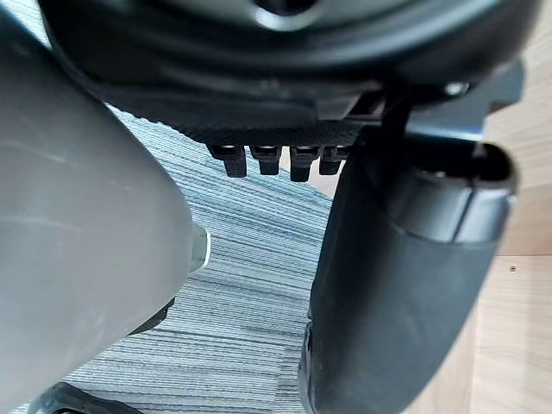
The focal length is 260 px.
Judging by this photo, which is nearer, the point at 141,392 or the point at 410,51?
the point at 410,51

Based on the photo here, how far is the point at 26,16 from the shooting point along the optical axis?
42.2cm

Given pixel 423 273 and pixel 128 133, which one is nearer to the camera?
pixel 423 273

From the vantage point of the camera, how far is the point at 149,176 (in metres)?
0.088

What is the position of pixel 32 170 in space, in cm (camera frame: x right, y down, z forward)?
(-5.2, -1.0, 5.2)

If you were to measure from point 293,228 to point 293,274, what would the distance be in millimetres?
102

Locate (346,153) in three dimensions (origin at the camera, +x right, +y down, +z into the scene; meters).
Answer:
(0.025, -0.028, 0.109)

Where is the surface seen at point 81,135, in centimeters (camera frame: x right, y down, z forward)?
(-5.0, -2.0, 6.3)

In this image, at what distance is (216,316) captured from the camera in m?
0.493

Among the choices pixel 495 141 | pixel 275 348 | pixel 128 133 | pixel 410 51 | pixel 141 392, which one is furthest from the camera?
pixel 275 348

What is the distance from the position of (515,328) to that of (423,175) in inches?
29.14

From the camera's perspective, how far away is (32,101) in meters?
0.052

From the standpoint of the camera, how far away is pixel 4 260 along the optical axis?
0.157ft

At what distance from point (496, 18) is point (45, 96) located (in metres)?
0.086

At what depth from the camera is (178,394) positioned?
0.454 metres

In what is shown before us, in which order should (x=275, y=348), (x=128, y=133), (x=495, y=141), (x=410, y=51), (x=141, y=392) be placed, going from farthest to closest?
(x=275, y=348)
(x=141, y=392)
(x=495, y=141)
(x=128, y=133)
(x=410, y=51)

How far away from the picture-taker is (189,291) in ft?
1.576

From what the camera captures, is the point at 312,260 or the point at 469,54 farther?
the point at 312,260

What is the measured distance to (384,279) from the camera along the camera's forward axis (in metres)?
0.050

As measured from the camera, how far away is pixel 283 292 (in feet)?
1.797

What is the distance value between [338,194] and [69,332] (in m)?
0.075

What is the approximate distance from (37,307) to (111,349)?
485mm
